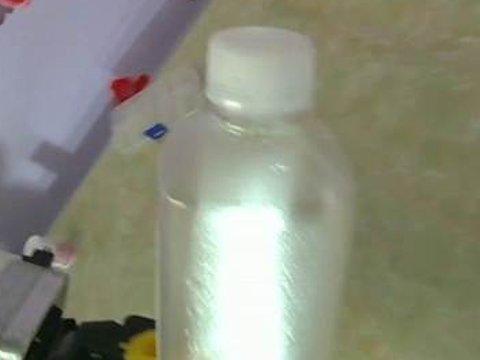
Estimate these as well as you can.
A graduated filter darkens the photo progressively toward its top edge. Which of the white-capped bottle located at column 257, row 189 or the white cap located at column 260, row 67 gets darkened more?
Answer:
The white cap.
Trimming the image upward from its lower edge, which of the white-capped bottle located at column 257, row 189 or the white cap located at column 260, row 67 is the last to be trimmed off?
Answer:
The white cap.
